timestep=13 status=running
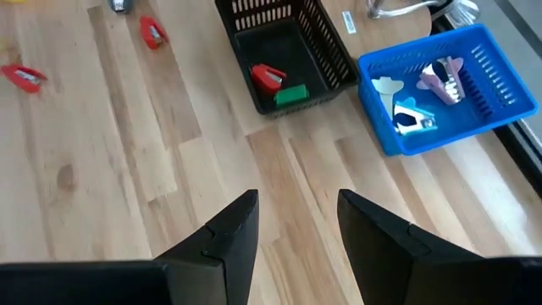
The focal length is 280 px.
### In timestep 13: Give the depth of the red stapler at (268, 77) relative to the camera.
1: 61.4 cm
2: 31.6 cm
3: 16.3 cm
2: 31.6 cm

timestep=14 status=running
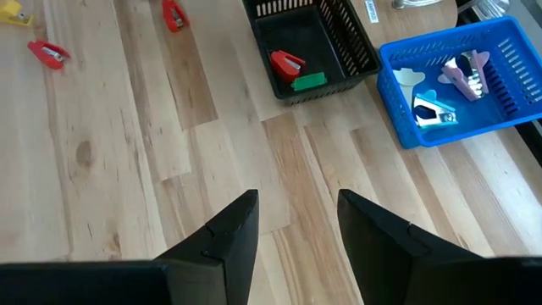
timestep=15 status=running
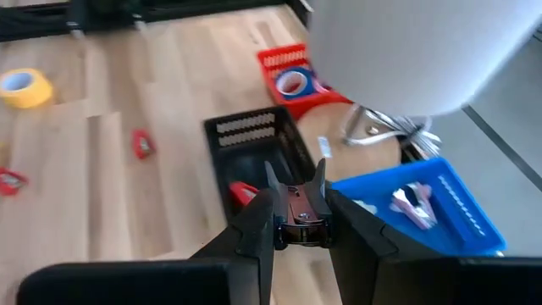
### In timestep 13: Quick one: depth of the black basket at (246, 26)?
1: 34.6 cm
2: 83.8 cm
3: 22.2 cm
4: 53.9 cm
1: 34.6 cm

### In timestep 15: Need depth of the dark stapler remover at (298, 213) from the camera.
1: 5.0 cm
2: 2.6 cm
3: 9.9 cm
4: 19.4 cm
3: 9.9 cm

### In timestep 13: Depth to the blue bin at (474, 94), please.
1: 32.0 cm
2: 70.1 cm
1: 32.0 cm

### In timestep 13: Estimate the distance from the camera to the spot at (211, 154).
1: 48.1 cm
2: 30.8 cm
2: 30.8 cm

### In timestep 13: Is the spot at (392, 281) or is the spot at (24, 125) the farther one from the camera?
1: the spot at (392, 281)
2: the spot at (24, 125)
2: the spot at (24, 125)

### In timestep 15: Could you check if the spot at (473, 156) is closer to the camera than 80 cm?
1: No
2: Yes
1: No

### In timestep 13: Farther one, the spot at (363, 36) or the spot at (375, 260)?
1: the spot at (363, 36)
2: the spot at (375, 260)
1: the spot at (363, 36)

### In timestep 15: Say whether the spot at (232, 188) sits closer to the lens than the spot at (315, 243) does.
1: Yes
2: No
2: No

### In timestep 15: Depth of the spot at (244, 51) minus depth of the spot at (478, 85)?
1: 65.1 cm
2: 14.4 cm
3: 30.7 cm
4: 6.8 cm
3: 30.7 cm

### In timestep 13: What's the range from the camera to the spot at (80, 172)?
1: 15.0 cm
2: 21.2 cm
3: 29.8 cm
3: 29.8 cm

